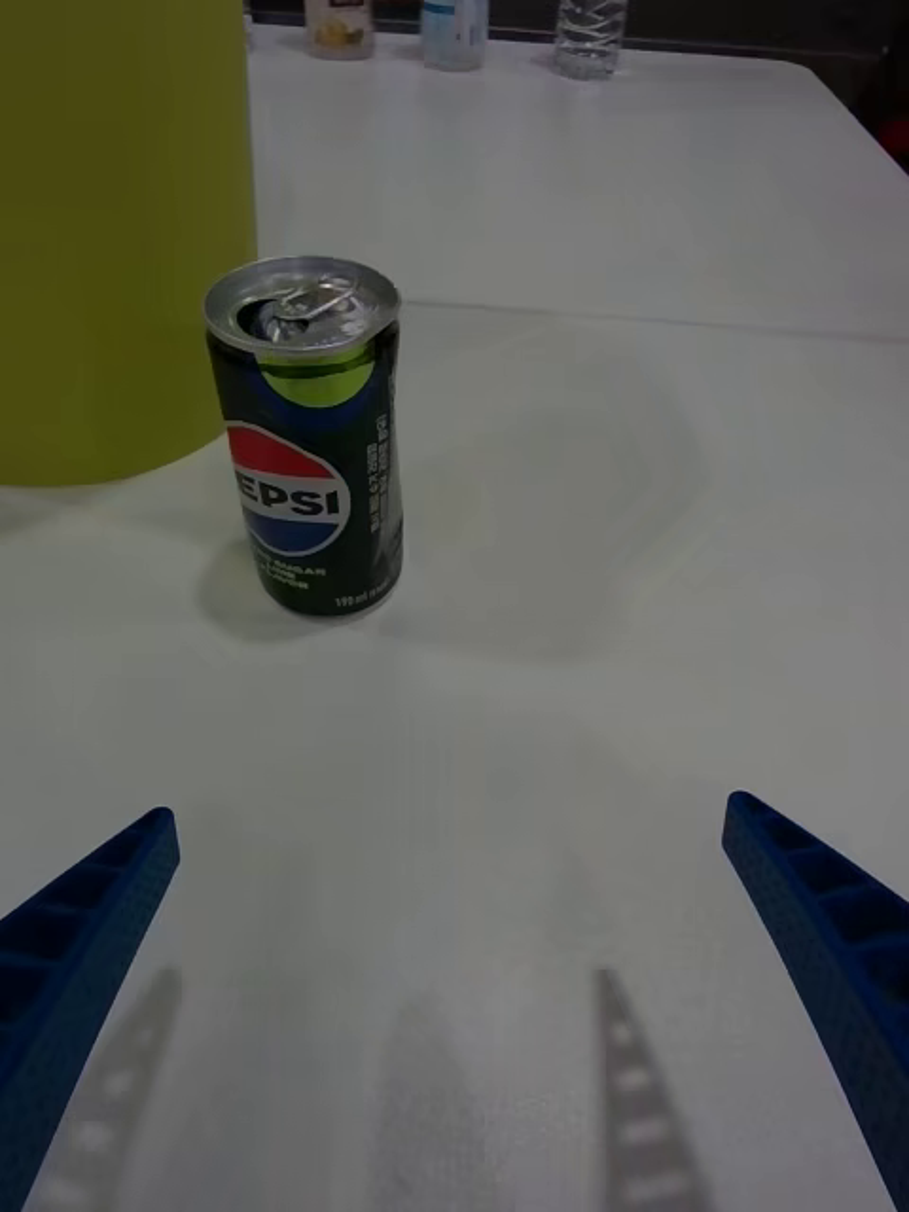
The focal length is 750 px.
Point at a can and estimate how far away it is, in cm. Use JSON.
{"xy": [315, 447], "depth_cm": 20.2}
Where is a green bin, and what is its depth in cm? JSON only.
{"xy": [116, 228], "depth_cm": 24.4}
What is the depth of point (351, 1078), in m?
0.167
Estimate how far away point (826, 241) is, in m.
0.482
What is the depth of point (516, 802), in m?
0.216
